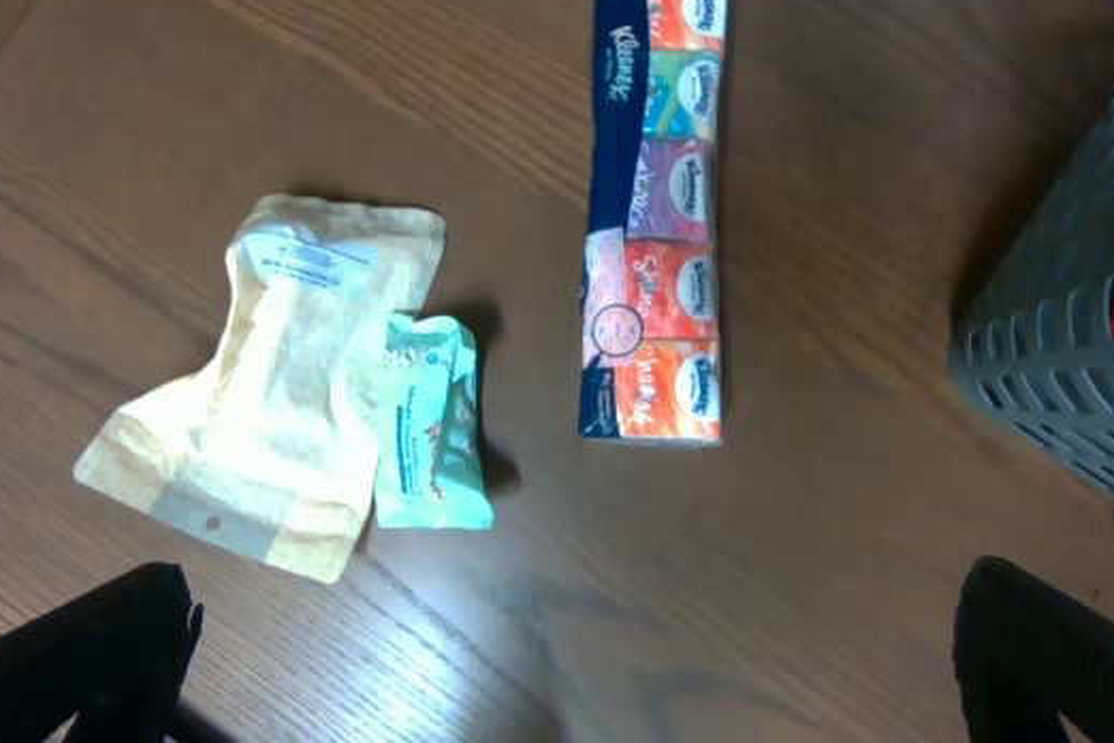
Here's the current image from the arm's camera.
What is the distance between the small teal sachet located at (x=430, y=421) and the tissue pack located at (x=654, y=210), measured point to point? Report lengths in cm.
16.6 cm
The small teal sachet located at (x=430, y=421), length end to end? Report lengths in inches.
4.8 in
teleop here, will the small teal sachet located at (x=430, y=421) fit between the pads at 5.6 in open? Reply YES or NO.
YES
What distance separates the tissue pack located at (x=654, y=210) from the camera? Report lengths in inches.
14.5 in
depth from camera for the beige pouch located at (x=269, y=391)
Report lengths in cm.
39.5 cm
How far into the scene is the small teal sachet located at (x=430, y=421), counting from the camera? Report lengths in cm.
38.2 cm
